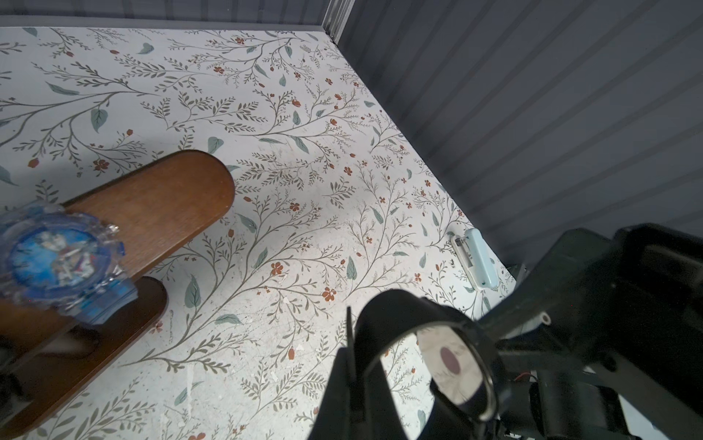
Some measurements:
**Question:** Distance between pixel [181, 230] and pixel [610, 57] please
Measure in cm.
**Answer:** 58.5 cm

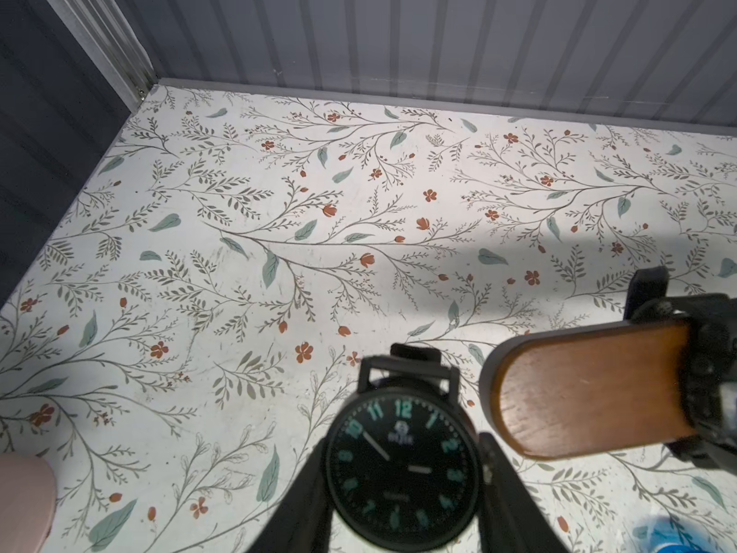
**Question:** Distance between pixel [617, 234] and pixel [462, 358] please
Measure in cm.
**Answer:** 22.7 cm

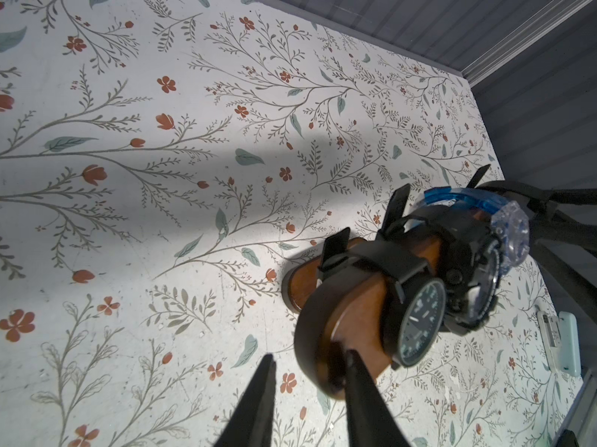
**Question:** Distance between pixel [199, 202] and pixel [300, 41] please
Measure in cm.
**Answer:** 27.2 cm

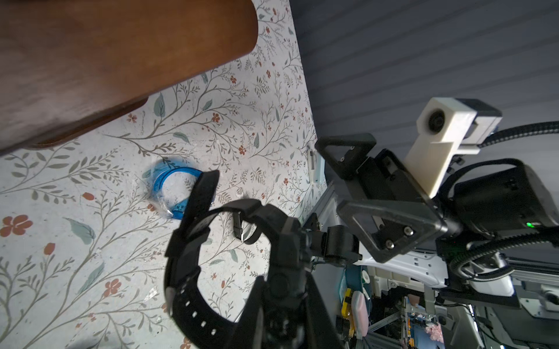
**Question:** Distance between pixel [413, 67] and pixel [295, 295] please
Measure in cm.
**Answer:** 67.6 cm

